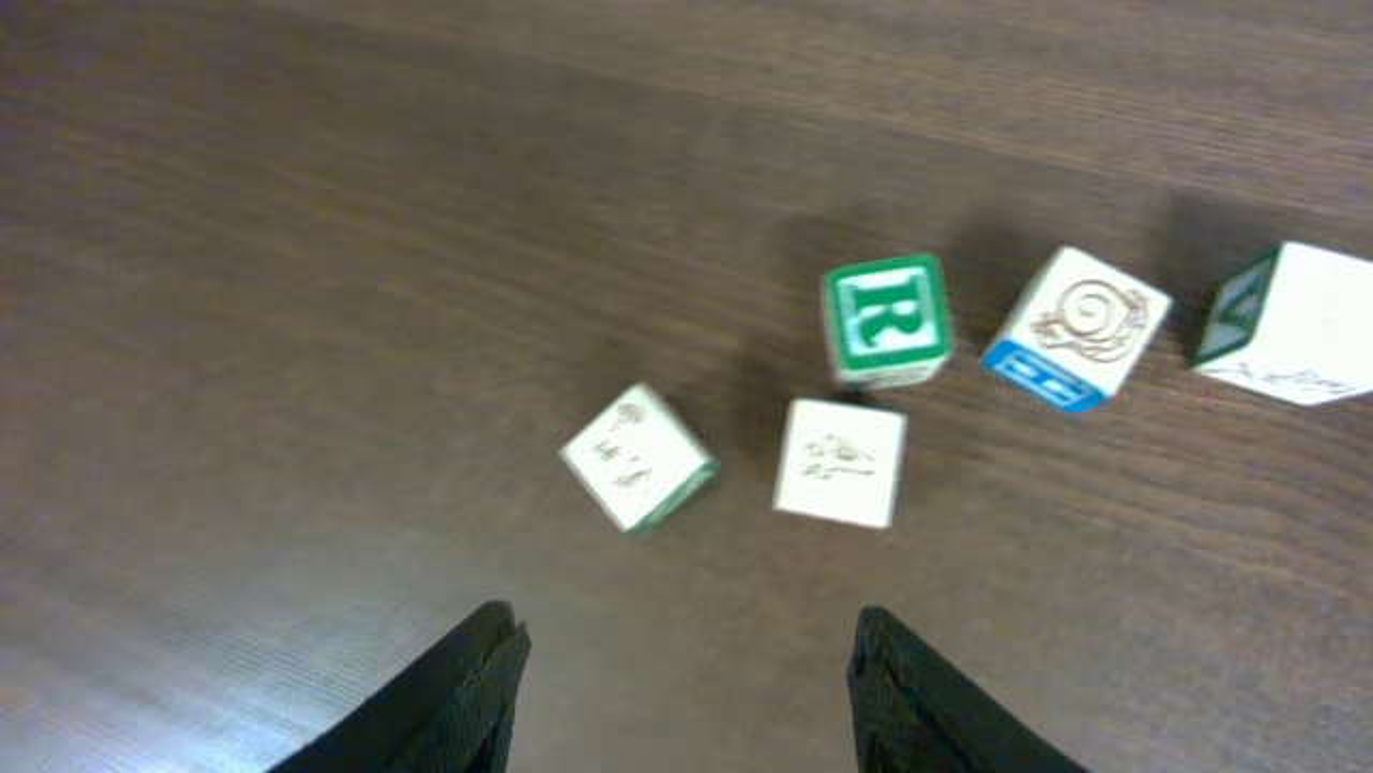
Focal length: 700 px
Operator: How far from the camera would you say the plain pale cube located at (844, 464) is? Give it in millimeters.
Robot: Depth: 185 mm.
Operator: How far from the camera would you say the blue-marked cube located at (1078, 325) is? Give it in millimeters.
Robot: Depth: 181 mm.
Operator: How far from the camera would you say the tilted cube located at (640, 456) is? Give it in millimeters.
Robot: Depth: 195 mm.
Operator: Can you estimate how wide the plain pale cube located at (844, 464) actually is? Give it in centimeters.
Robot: Around 3.1 cm across.
